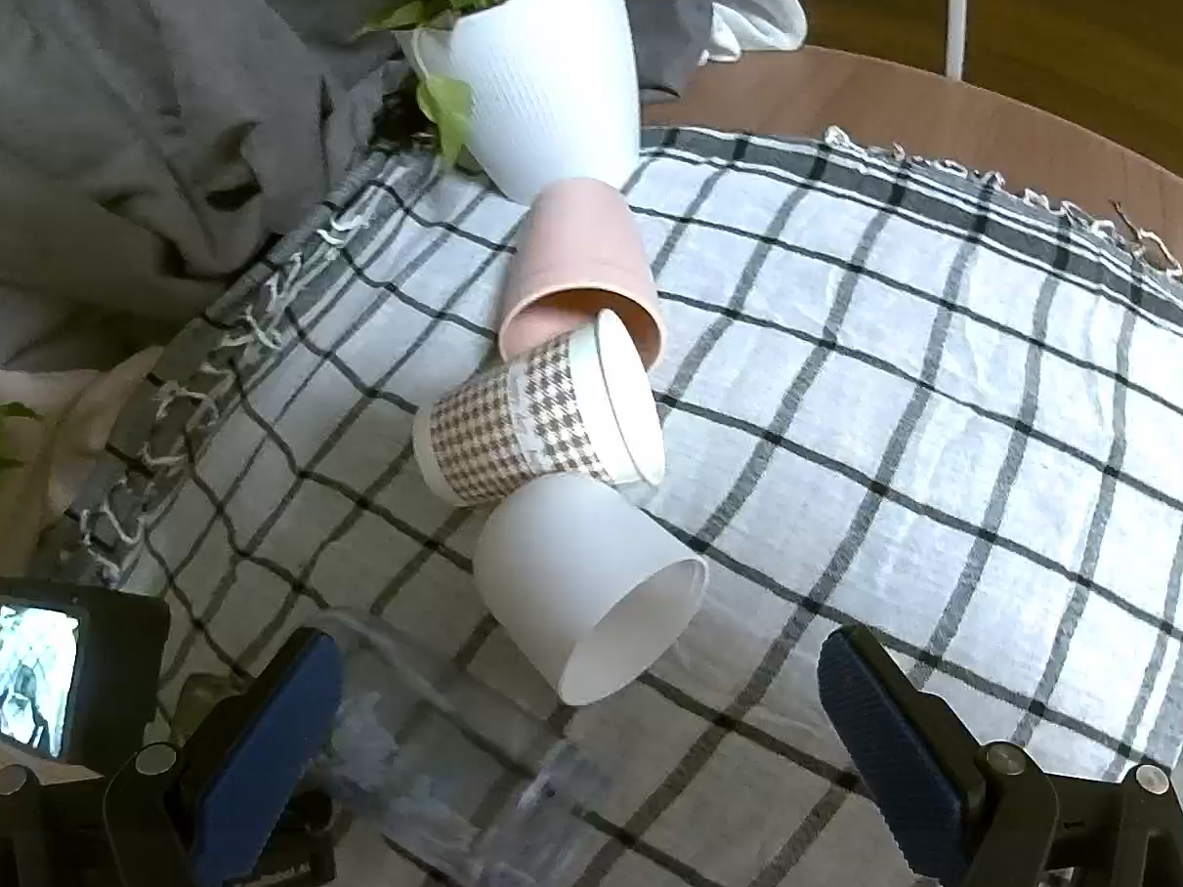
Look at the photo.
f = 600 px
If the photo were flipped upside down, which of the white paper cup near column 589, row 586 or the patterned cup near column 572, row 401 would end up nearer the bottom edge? The patterned cup.
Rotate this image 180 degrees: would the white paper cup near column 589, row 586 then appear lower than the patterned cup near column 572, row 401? No.
